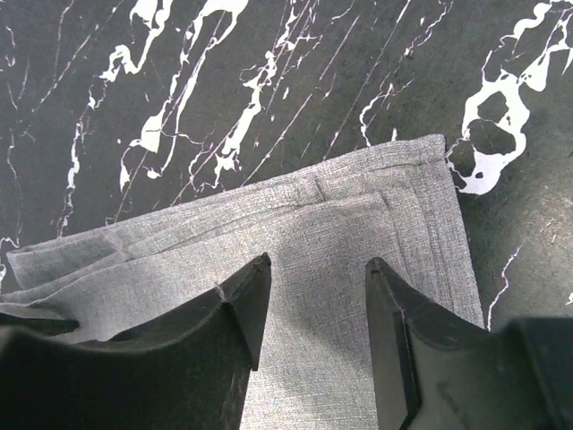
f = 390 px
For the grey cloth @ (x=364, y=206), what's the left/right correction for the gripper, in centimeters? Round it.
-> 2 cm to the right
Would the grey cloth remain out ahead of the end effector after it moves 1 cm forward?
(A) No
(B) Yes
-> (B)
